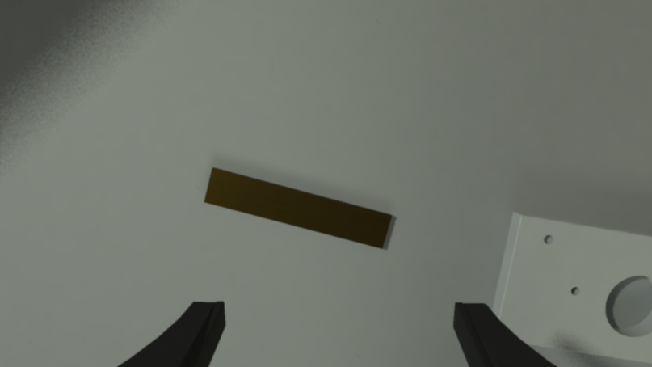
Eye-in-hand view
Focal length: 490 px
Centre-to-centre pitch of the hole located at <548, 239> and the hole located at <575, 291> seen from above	39 millimetres
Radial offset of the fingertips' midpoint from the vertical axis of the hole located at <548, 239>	137 millimetres
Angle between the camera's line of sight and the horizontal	83 deg
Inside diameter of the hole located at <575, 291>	6 millimetres
